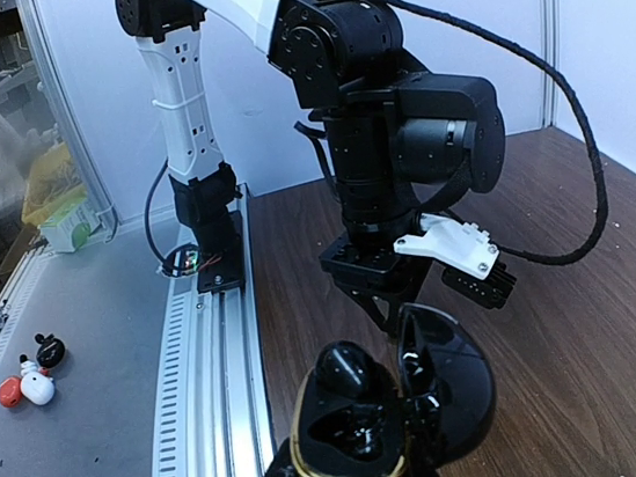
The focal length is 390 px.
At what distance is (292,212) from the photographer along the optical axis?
25.93 inches

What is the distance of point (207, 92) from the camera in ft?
2.182

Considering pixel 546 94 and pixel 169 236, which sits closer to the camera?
pixel 169 236

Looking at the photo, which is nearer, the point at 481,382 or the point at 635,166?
the point at 481,382

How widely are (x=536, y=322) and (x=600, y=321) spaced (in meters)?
0.078

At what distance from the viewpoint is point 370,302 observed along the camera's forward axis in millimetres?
339

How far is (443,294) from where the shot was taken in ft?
1.446

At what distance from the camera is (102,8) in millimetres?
547

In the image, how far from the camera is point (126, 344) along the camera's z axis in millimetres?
471

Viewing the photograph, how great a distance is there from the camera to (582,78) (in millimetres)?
656

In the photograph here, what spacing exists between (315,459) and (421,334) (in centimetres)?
4.0

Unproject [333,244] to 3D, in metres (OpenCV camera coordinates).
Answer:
(0.012, 0.005, 0.323)

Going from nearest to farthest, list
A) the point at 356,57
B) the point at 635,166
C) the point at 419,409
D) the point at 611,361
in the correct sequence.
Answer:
the point at 419,409 < the point at 356,57 < the point at 611,361 < the point at 635,166

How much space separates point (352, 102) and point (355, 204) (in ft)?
0.257

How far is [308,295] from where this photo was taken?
0.486 m

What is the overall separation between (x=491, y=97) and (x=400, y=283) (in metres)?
0.151

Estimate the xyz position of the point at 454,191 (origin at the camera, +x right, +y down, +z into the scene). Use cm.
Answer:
(8.2, -2.8, 22.5)

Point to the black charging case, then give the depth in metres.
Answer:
(355, 430), 0.071 metres
